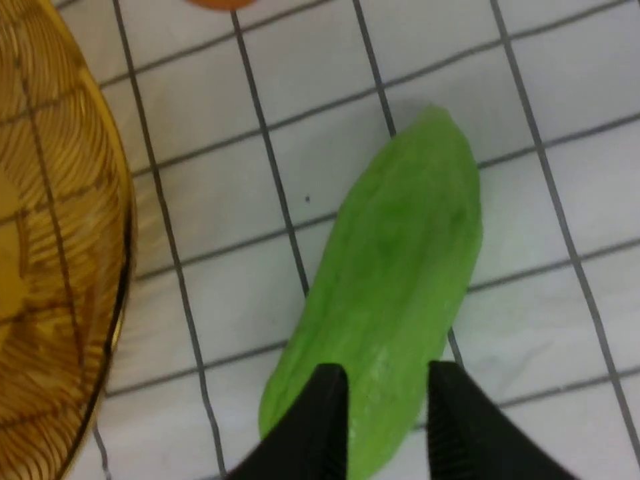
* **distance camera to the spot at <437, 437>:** 9.8 centimeters
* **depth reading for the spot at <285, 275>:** 22.6 centimeters
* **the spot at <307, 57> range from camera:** 23.3 centimeters
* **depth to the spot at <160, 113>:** 24.5 centimeters
